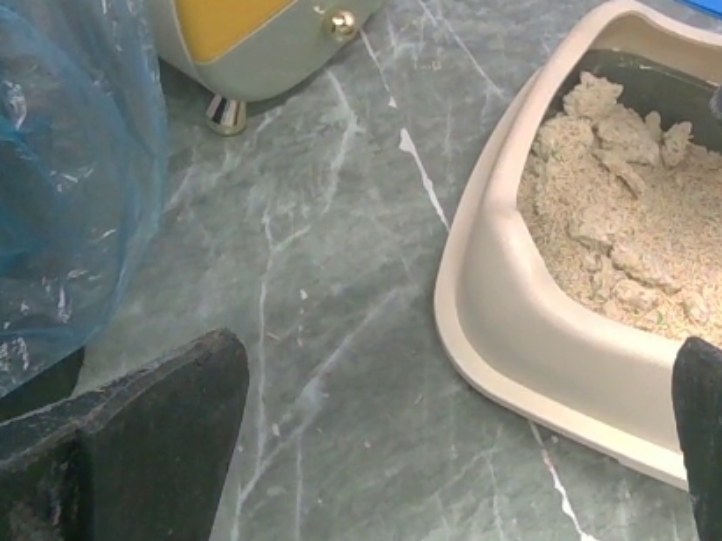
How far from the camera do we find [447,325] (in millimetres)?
416

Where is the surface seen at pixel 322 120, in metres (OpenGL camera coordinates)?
(-0.024, 0.103, -0.529)

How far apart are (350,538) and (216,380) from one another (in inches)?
10.97

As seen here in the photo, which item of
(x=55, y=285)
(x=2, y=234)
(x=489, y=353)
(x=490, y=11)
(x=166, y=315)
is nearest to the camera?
(x=2, y=234)

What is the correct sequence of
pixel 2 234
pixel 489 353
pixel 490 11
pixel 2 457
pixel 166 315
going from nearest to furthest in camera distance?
pixel 2 457, pixel 2 234, pixel 489 353, pixel 166 315, pixel 490 11

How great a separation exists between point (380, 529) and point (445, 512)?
3.5cm

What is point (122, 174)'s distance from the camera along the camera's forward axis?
0.252m

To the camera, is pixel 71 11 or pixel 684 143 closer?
pixel 71 11

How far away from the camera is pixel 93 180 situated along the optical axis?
0.239 m

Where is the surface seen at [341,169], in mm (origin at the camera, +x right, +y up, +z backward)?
(-11, 67, -509)

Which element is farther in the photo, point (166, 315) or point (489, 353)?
point (166, 315)

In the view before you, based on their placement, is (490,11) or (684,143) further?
(490,11)

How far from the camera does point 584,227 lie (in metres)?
0.469

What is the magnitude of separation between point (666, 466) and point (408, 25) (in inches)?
14.96

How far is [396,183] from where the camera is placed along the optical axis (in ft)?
1.662

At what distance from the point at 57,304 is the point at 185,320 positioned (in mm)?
195

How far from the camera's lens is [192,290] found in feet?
1.502

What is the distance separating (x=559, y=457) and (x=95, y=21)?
316 millimetres

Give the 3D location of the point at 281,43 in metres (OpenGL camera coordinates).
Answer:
(-0.045, 0.137, -0.468)

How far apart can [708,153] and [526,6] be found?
0.654 ft

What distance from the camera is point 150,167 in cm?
27.1

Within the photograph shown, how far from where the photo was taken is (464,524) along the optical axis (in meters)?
0.398

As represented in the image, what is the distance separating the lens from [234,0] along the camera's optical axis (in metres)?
0.406
